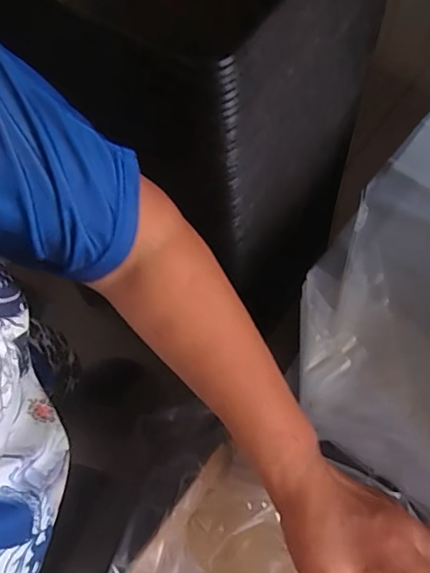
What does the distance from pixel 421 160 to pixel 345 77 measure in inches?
7.64

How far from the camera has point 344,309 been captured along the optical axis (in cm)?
59.6

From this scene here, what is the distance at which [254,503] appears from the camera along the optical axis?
19.31 inches

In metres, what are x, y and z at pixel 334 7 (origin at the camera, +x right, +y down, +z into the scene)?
(0.122, -0.280, 0.470)

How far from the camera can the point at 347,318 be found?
59.1cm

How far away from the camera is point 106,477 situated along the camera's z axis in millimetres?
955

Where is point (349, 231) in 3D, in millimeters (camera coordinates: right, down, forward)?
(185, -75, 635)

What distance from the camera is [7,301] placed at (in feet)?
1.05

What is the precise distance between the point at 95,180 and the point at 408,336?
1.405ft

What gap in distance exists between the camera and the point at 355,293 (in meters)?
0.60

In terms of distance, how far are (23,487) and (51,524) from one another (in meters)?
0.05

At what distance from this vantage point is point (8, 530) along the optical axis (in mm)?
348

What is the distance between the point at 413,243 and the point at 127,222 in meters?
0.45

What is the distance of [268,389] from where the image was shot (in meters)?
0.33

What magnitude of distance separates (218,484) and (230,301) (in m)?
0.23

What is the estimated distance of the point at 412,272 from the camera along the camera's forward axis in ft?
1.99

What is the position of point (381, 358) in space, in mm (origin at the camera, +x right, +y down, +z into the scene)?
(205, 87, 562)
